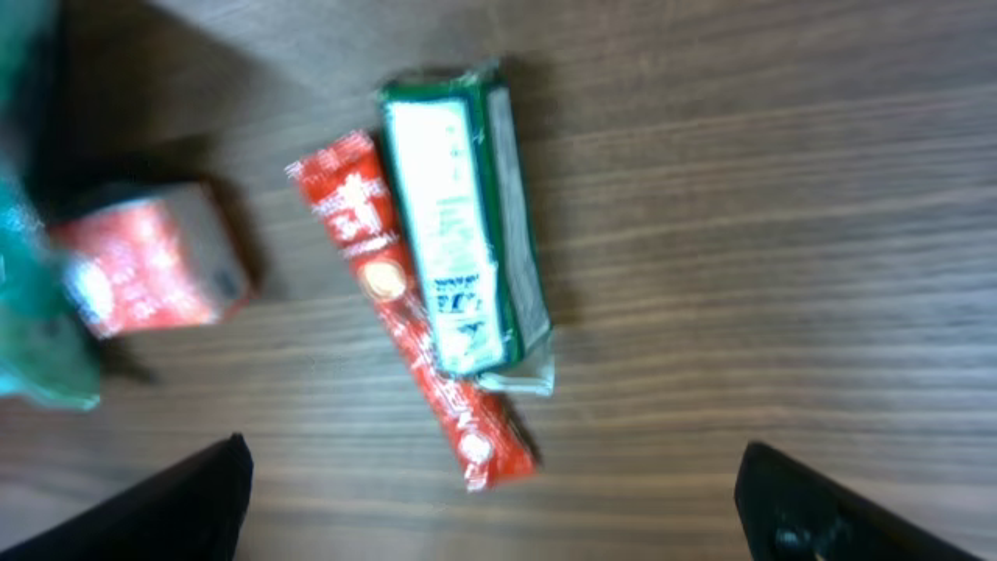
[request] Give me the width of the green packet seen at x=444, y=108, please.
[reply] 3.8 cm
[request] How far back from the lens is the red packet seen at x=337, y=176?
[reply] 17.4 cm
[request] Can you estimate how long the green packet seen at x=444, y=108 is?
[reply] 10.6 cm
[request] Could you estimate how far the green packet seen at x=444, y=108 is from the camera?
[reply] 13.5 cm
